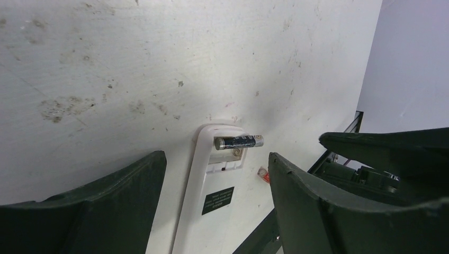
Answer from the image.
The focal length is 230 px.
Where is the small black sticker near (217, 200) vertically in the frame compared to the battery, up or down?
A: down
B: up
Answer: A: down
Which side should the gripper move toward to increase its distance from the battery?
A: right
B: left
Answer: B: left
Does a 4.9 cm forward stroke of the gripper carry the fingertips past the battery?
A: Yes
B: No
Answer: A: Yes
